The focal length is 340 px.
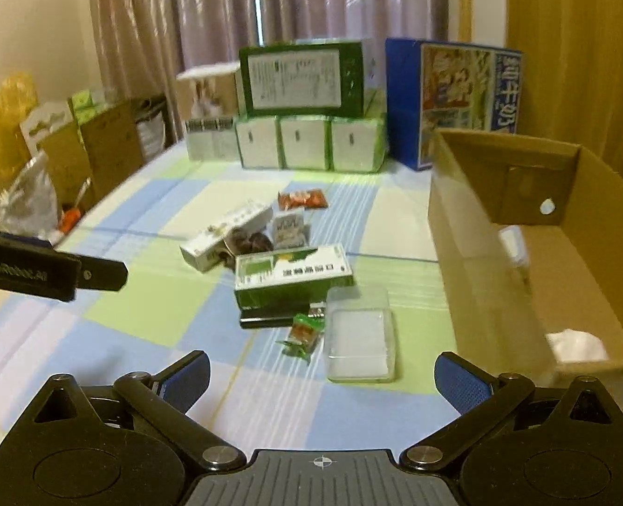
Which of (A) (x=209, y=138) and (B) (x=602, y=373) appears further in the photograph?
(A) (x=209, y=138)

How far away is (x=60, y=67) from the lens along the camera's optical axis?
4.483ft

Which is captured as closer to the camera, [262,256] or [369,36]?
[262,256]

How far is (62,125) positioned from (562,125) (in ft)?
6.142

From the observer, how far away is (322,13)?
1252 millimetres

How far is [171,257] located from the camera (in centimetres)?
42.7

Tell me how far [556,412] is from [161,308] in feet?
1.200

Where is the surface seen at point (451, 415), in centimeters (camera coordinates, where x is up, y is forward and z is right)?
(-12.3, 23.1, 10.7)

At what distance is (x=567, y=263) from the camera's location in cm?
35.4

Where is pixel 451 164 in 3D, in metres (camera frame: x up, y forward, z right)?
(0.082, 0.296, 0.127)

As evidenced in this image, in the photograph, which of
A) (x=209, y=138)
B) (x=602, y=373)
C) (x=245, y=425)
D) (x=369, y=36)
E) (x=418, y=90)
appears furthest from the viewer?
(x=369, y=36)

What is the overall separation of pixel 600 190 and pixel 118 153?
1.518m

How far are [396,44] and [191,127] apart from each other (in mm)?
412

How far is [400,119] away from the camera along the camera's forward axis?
21.78 inches

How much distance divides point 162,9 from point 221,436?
1816mm

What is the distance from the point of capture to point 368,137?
1.740 ft

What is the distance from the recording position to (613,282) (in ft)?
0.935

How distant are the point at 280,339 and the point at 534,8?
782 millimetres

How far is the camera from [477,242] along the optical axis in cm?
22.8

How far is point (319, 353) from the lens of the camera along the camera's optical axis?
0.294m

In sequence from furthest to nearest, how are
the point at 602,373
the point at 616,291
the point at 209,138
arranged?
the point at 209,138 → the point at 616,291 → the point at 602,373

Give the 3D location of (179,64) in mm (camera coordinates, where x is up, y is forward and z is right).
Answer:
(931, 1455, -649)

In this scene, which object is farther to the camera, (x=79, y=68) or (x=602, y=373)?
(x=79, y=68)
